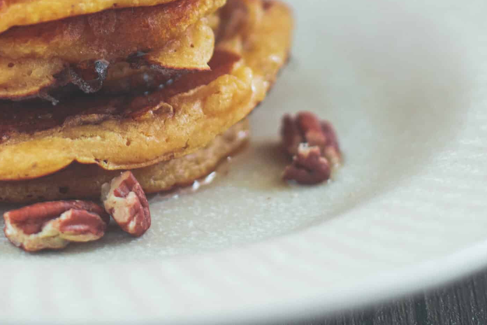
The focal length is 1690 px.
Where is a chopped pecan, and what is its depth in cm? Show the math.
Pixel: (55, 225)
Edge pixels: (5, 229), (108, 218)
Size in pixels = sqrt((108 - 5)^2 + (229 - 218)^2) = 104 px
Real size ≈ 2.0 cm
Distance from the camera = focal length * real size / size in pixels = 1690 * 2.0 / 104 = 32.5 cm
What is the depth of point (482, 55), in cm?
39.1
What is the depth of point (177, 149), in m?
0.344
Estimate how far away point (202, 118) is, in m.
0.348
